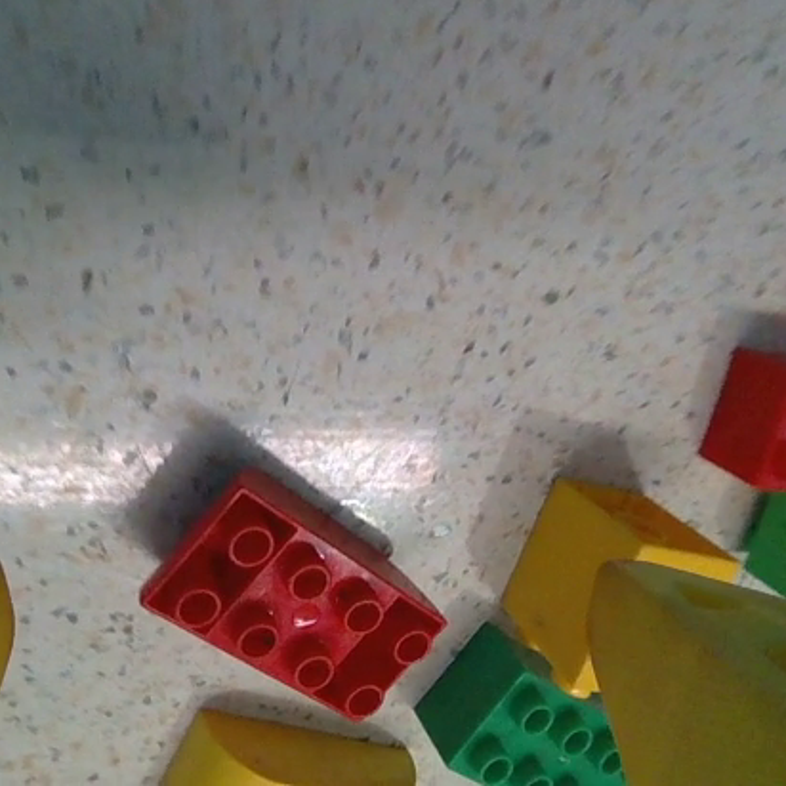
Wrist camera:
Input: which one's farther from the fingertips, the green lego at (x=500, y=723) or the red lego at (x=279, y=586)?
Output: the green lego
Input: Getting the red lego at (x=279, y=586) to the yellow brick at (x=588, y=523) means moving it which way on screen, right or left?
Output: right
Input: i'm wondering: would 4 inches forward take the fingertips past the yellow brick at (x=588, y=523)? (Y/N)
Output: Y
Input: To get the green lego at (x=500, y=723) onto the yellow brick at (x=588, y=523), is the required image direction down or up?
Output: up
